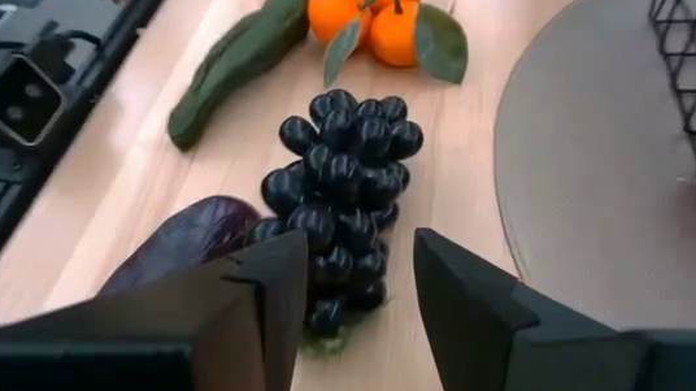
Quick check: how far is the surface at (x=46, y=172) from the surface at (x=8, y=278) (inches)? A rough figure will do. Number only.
3
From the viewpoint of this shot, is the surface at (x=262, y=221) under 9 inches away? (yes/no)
Yes.
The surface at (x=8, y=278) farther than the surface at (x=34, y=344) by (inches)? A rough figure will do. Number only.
7
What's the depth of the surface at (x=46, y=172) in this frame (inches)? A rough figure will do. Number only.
10
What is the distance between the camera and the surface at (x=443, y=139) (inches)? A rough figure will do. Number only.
9
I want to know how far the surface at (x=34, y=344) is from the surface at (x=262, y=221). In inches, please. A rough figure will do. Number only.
5
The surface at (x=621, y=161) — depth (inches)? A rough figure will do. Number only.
9
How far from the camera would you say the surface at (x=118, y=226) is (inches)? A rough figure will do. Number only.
9
